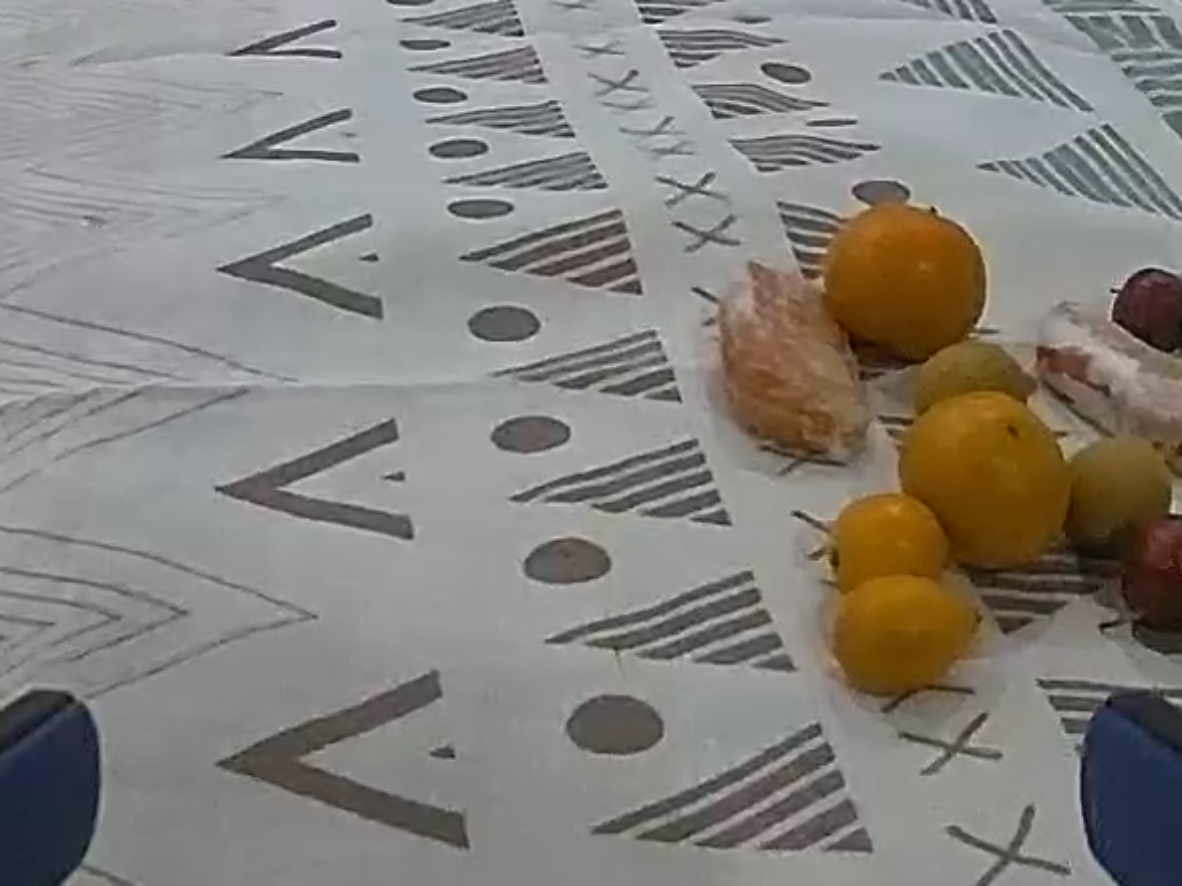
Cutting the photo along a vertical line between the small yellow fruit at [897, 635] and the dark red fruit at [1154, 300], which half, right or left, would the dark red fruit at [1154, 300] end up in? Right
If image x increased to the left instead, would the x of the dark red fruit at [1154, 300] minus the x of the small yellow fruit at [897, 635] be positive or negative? Negative
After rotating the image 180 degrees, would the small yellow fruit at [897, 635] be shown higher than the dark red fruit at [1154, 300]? Yes
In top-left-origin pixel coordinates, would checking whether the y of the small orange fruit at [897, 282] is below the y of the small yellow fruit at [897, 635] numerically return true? Yes
